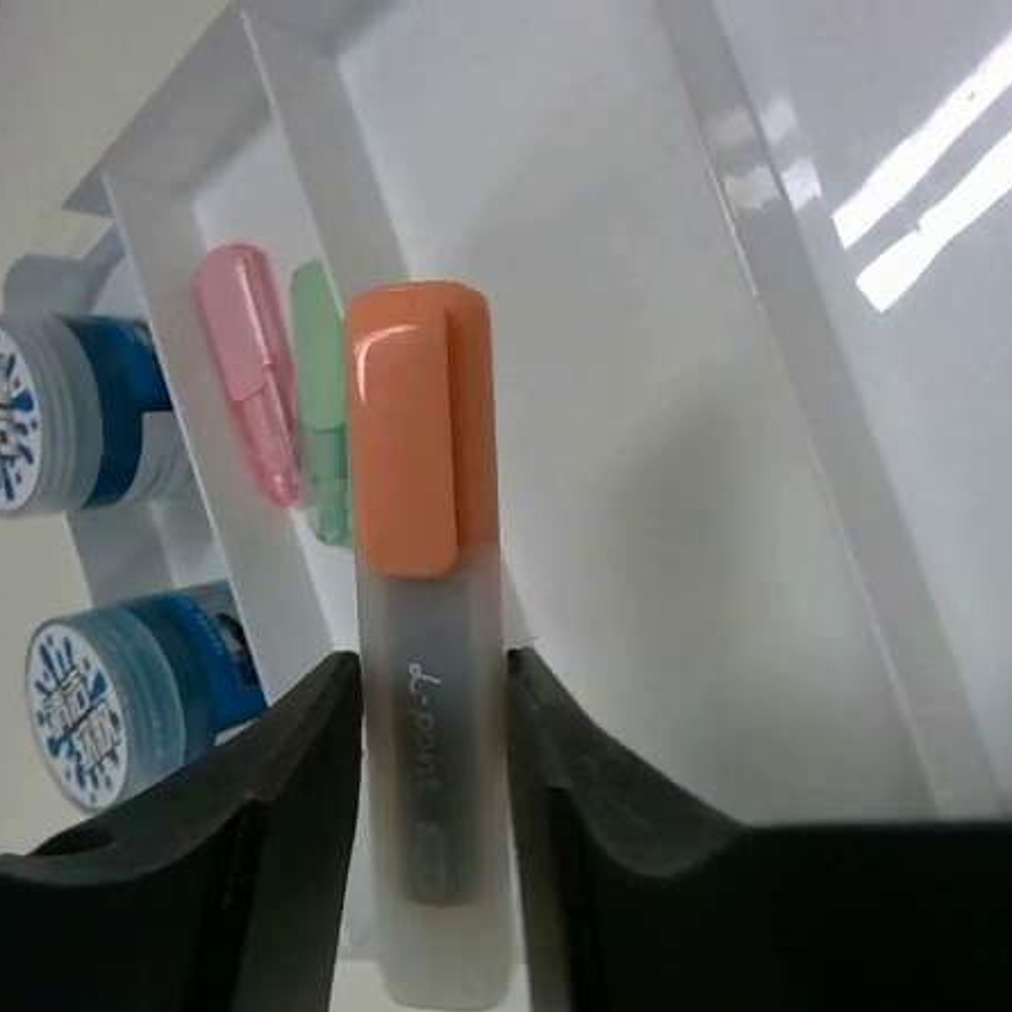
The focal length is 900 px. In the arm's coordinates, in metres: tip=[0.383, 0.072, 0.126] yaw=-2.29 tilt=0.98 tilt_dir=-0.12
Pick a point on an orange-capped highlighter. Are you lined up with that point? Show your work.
Orange-capped highlighter: pixel (421, 660)
Spot straight below the gripper: (682, 597)
Error right in the image: about 0.011 m (measured in the arm's xy plane; from this camera angle, the point appears left of the landing spot)
Error up in the image: about 0.006 m (measured in the arm's xy plane; from this camera angle, the point appears below the landing spot)
Image right, in the arm's axes = (cos(yaw), sin(yaw)) = (cos(-2.29), sin(-2.29)) = (-0.659, -0.752)
Image up, in the arm's axes = (-sin(yaw), cos(yaw)) = (0.752, -0.659)
Move = error right * image right + error up * image up = 0.011 * (-0.659, -0.752) + 0.006 * (0.752, -0.659) = (-0.003, -0.012) m
Goal = tip + move = (0.383, 0.072) + (-0.003, -0.012) = (0.380, 0.060) m
Length of the move = sqrt((-0.003)^2 + (-0.012)^2) = 0.012 m
Lined up (within 0.02 m)? 0.012 < 0.02, so yes
